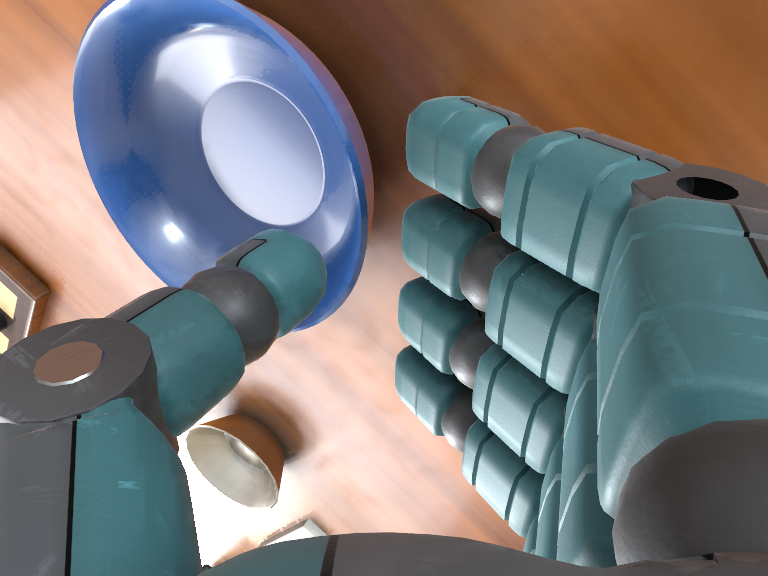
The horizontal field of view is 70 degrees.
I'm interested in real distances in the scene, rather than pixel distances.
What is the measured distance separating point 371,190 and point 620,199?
4.42 inches

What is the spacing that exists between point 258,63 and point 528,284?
147 millimetres

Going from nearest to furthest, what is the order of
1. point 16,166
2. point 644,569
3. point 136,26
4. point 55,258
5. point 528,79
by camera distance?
point 644,569, point 528,79, point 136,26, point 16,166, point 55,258

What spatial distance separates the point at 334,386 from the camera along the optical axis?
1.011 feet

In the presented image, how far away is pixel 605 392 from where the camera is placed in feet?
0.244

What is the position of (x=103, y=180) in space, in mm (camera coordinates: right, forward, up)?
(-126, 245, 48)

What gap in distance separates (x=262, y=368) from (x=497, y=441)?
20.3cm

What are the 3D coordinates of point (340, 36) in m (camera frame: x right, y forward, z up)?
(-0.016, 0.201, 0.093)

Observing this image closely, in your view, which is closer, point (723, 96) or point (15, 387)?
point (15, 387)

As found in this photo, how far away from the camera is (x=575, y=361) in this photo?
0.117 meters

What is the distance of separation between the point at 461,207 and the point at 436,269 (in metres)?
0.019

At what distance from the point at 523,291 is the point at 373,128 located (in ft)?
0.382

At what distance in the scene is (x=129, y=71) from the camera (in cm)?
22.4

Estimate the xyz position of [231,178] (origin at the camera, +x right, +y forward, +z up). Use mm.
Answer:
(-70, 252, 51)

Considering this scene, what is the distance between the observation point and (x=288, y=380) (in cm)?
32.5

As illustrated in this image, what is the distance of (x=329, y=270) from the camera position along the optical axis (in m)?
0.238

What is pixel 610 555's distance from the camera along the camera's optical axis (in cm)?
7.1

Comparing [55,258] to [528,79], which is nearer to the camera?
[528,79]

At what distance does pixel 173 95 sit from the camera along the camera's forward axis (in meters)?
0.236

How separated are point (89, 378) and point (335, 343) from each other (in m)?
0.185

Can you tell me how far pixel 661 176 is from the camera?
0.325 feet

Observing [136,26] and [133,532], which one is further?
[136,26]

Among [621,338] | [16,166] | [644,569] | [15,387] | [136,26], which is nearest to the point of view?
[644,569]
